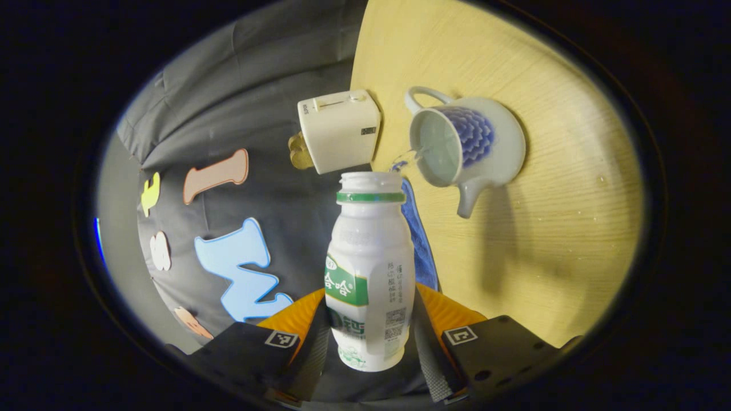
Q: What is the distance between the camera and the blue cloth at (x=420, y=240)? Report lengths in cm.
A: 34.0 centimetres.
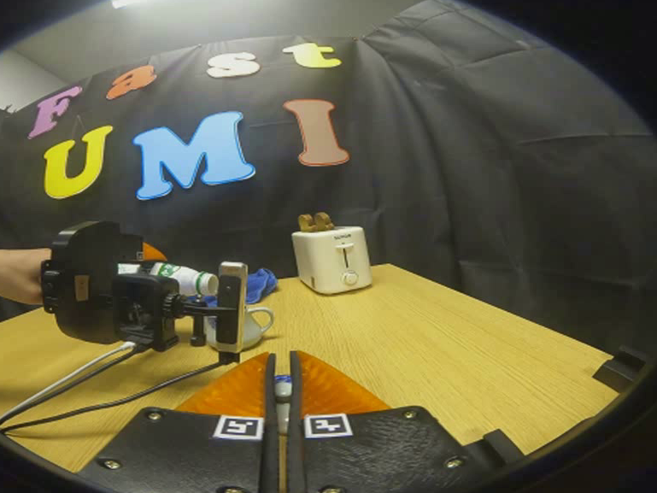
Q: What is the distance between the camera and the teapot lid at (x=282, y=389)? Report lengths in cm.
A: 9.9 centimetres.
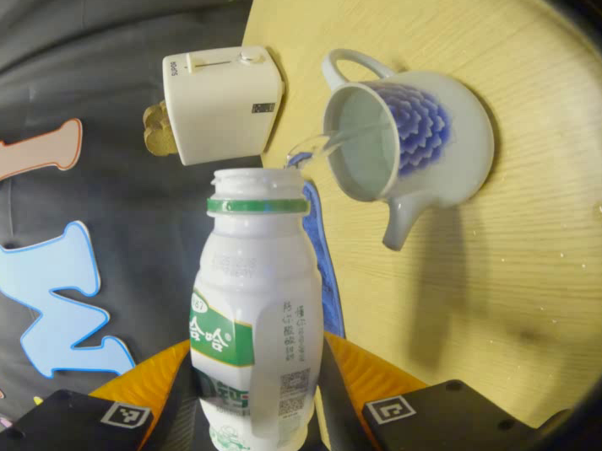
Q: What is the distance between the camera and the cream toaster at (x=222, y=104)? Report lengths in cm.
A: 35.9 centimetres.
